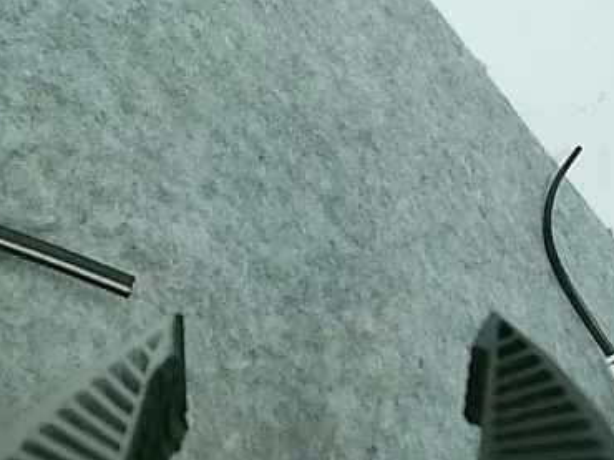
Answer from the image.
**Question:** Compute the depth of the spot at (x=392, y=392) in camera coordinates. Measure in millimeters. No need to be exact. Reply in plain English.
**Answer:** Somewhere near 258 mm.

**Question:** Which one's nearer, the spot at (x=32, y=450) or the spot at (x=156, y=304)? Reply in plain English.
**Answer:** the spot at (x=32, y=450)

**Question:** Find which of the spot at (x=404, y=412) and the spot at (x=501, y=387) lies farther from the camera. Reply in plain English.
**Answer:** I think the spot at (x=404, y=412).

**Question:** So is the spot at (x=90, y=223) further from the camera than 100 mm, would you say? (Y/N)
**Answer:** Y

**Question:** Let me know the depth of the spot at (x=133, y=206). Measure in millimeters. No need to be exact. Reply in plain English.
**Answer:** I'd estimate 211 mm.

